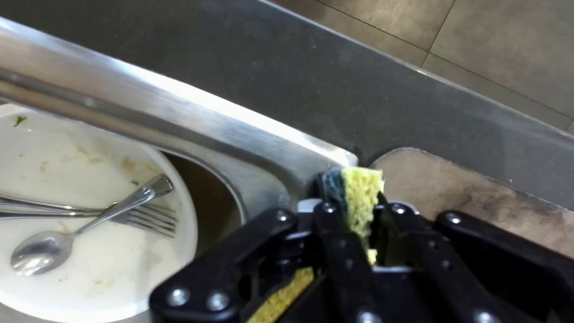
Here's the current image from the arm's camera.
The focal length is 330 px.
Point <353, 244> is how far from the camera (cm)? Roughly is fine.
Somewhere near 10 cm.
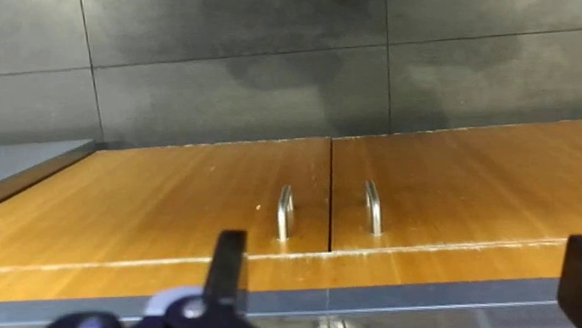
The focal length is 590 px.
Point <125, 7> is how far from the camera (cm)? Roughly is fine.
Somewhere near 120 cm.
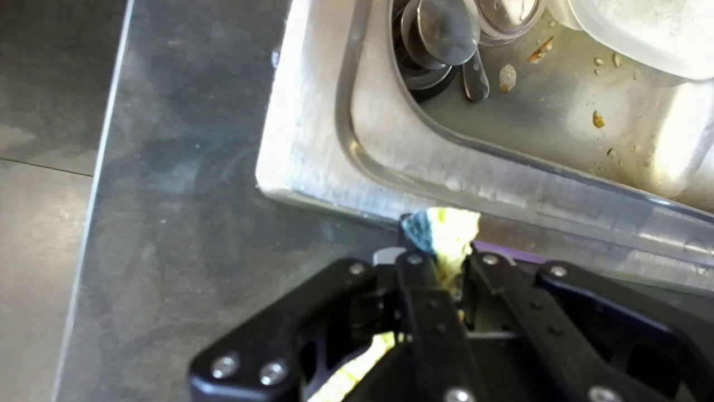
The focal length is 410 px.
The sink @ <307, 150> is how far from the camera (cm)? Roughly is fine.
Somewhere near 15 cm.
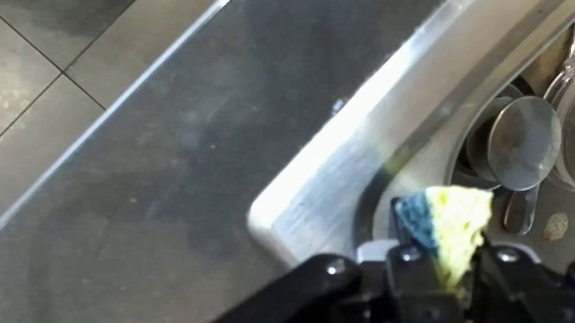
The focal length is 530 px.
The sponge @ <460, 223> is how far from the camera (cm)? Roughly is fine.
Somewhere near 14 cm.
